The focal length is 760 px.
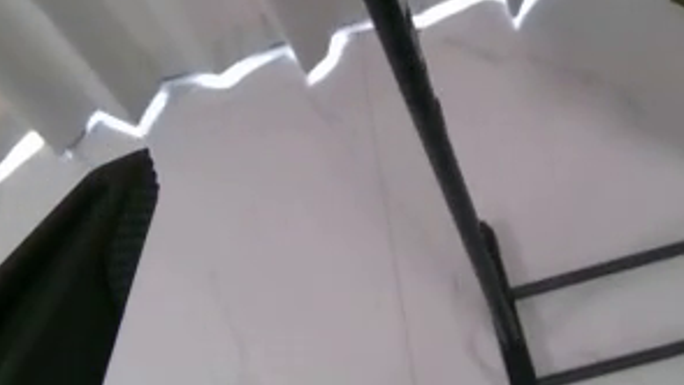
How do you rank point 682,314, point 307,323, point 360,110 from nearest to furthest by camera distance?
point 682,314, point 307,323, point 360,110

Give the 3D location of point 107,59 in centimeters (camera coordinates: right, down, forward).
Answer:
(-44.6, -25.6, 147.0)

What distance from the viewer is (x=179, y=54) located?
154.9 cm

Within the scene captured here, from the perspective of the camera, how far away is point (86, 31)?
1415 mm

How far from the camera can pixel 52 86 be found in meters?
1.512

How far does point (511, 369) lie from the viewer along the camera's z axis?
3.316ft

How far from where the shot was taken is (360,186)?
1.320 m

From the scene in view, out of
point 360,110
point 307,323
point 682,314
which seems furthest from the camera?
point 360,110

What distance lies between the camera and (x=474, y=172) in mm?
1252

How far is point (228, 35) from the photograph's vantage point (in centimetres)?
152.1

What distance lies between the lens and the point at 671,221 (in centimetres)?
109.0

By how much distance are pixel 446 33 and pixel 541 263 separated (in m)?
0.554

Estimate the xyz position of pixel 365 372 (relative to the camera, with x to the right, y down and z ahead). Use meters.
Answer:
(0.037, 0.267, 1.117)

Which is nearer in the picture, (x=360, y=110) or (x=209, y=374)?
(x=209, y=374)

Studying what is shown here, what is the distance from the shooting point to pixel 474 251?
820 mm

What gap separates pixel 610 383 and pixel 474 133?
496mm

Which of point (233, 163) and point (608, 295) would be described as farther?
point (233, 163)

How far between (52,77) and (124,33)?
0.167 m

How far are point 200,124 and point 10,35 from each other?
37.8cm

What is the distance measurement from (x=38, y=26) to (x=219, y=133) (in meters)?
0.376

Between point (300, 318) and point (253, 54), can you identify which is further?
point (253, 54)

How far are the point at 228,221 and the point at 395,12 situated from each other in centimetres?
88.6

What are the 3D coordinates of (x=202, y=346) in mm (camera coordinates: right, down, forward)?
(-222, 250, 1232)
